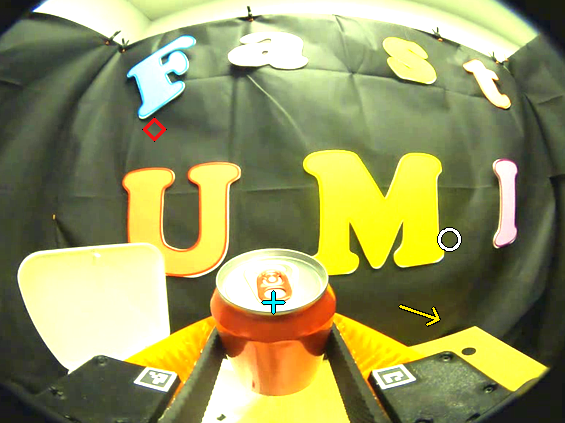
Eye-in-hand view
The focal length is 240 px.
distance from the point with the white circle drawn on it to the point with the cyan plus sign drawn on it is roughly 554 millimetres
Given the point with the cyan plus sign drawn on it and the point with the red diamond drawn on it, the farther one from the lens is the point with the red diamond drawn on it.
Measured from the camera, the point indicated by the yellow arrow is 470 millimetres away.
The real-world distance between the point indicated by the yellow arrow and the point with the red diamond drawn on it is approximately 955 millimetres.
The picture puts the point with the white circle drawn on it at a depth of 464 millimetres.
